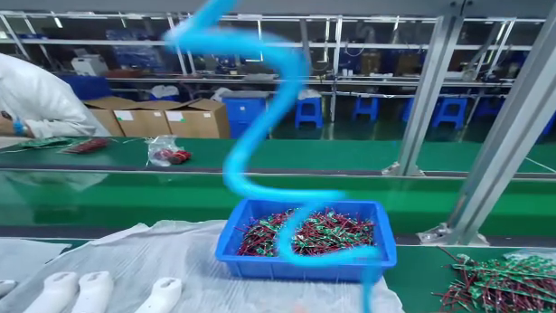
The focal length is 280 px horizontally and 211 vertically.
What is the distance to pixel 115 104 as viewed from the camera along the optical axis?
89.16 inches

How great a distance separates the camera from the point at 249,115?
3.659m

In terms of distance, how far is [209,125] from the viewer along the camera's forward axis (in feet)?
7.356

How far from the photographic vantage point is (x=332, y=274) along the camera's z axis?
1.175 ft

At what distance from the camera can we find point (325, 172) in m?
0.793

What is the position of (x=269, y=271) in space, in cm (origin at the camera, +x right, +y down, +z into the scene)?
(-1.4, 21.8, 37.1)

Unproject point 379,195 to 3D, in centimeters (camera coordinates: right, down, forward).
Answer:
(31.2, 15.8, 82.5)

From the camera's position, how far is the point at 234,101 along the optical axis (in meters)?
3.632

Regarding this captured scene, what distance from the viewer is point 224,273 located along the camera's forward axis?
0.394 meters

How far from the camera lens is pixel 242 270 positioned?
377 millimetres

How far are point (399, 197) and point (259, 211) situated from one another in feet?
1.668

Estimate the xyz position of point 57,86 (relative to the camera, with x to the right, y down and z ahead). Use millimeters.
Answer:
(-796, -317, 1225)

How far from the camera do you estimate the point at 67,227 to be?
163.1 cm
